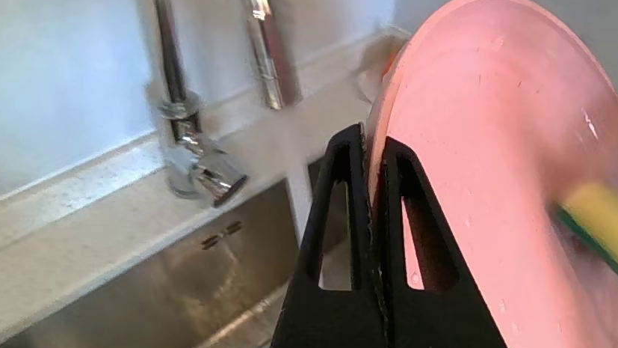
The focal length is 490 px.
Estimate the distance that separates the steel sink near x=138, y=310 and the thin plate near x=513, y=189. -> around 45.7 cm
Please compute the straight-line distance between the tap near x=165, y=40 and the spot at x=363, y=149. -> around 33.1 cm
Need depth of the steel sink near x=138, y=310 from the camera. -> around 53.7 cm
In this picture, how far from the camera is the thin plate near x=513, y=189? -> around 19.3 cm
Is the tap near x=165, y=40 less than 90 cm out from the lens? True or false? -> true
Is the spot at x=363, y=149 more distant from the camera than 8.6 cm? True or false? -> true
